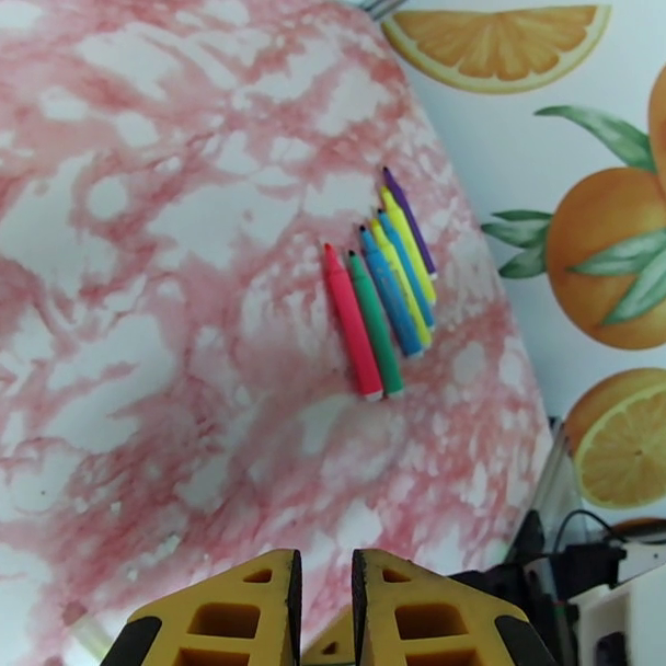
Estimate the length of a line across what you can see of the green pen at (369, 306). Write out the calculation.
Actual size ≈ 11.9 cm
Endpoints: (353, 251), (397, 395)
Apparent size = √((397 - 353)² + (395 - 251)²) = 151 px
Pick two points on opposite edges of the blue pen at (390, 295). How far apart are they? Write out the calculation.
Actual size ≈ 12.1 cm
Endpoints: (362, 225), (415, 356)
Apparent size = √((415 - 362)² + (356 - 225)²) = 141 px
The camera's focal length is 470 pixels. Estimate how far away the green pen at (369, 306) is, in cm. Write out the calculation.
Distance = focal length × actual size / apparent size = 470 × 11.9 / 151 = 37.0 cm
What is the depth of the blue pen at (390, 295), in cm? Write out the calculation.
Distance = focal length × actual size / apparent size = 470 × 12.1 / 141 = 40.3 cm
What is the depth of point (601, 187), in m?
0.524
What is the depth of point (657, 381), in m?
0.567
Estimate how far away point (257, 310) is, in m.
0.300
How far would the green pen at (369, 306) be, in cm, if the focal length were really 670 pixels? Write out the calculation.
Distance = focal length × actual size / apparent size = 670 × 11.9 / 151 = 52.8 cm
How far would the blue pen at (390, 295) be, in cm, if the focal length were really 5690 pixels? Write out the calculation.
Distance = focal length × actual size / apparent size = 5690 × 12.1 / 141 = 488.3 cm
